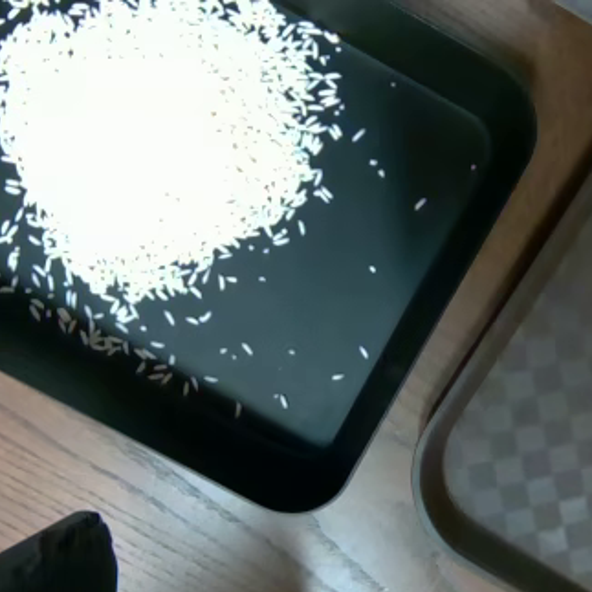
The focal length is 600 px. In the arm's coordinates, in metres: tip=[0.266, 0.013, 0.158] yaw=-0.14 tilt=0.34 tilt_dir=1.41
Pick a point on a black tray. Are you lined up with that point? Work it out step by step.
Black tray: at (438, 103)
Spot straight below the gripper: (378, 364)
Offset right in the image ≈ 0.023 m
Offset up in the image ≈ 0.110 m
Image right, in the arm's axes = (cos(yaw), sin(yaw)) = (cos(-0.14), sin(-0.14)) = (0.990, -0.140)
Image up, in the arm's axes = (-sin(yaw), cos(yaw)) = (0.140, 0.990)
Move = offset right · image right + offset up · image up = 0.023 · (0.990, -0.140) + 0.110 · (0.140, 0.990) = (0.038, 0.106) m
Goal = tip + move = (0.266, 0.013) + (0.038, 0.106) = (0.304, 0.119) m
Distance to move = √(0.038² + 0.106²) = 0.113 m
Lined up (within 0.02 m)? 0.113 ≥ 0.02, so no
